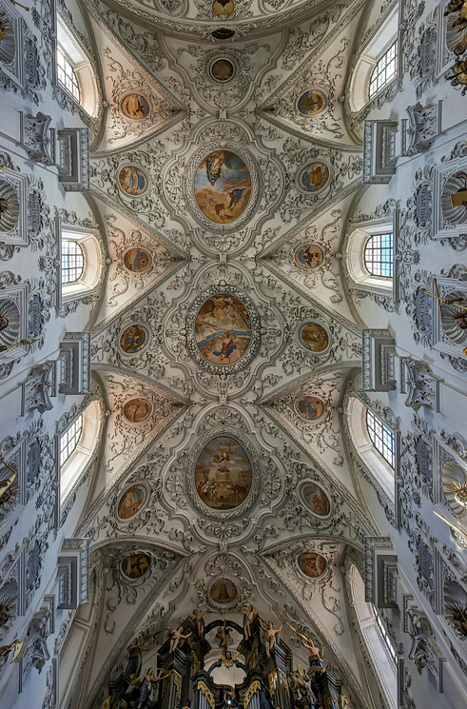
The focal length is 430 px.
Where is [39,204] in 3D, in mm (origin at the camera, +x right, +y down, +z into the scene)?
(-4430, -3467, 9697)

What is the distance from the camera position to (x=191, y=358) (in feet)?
56.4

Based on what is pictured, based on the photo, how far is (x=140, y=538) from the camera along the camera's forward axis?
15.8 m

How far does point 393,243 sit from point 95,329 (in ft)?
31.2

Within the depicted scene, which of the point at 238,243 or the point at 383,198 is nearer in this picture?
the point at 383,198

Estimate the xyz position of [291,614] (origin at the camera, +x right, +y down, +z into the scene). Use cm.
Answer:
(208, 922, 1590)

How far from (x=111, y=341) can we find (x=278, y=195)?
8.18 metres

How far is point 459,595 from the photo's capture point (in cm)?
887

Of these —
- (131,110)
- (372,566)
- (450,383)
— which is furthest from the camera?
(131,110)

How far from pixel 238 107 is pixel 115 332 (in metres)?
9.31

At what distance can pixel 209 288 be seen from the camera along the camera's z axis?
16.9 metres

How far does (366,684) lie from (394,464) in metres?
7.18

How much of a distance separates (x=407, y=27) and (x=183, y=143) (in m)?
8.47

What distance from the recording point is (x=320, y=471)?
51.1ft

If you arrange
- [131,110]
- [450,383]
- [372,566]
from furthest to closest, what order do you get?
[131,110]
[372,566]
[450,383]

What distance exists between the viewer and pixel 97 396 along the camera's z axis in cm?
1582

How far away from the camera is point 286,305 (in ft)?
54.3

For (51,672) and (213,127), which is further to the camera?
(213,127)

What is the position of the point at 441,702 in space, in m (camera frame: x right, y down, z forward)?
(4.61, 7.64, 9.89)

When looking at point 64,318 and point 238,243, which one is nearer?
point 64,318

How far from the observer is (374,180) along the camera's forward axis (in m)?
11.4

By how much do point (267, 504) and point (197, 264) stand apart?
966 cm

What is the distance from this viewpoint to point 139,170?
1519cm
